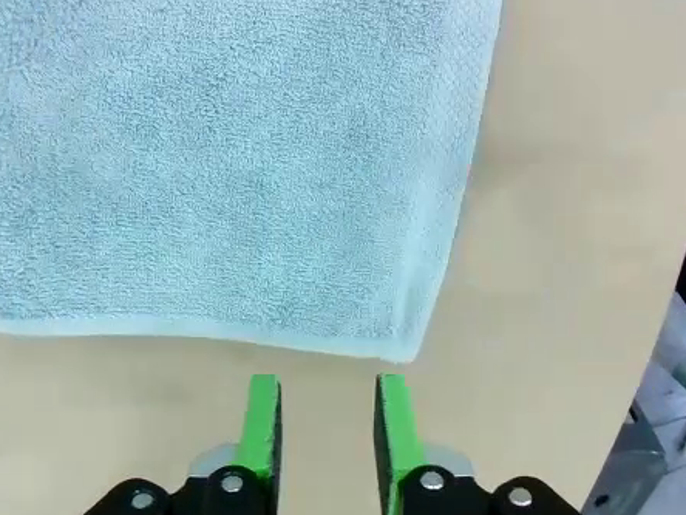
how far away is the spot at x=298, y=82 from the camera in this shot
Approx. 17.9 centimeters.

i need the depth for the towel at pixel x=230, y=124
Approx. 18.2 centimeters.

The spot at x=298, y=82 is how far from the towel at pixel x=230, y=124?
Approx. 2.7 centimeters.

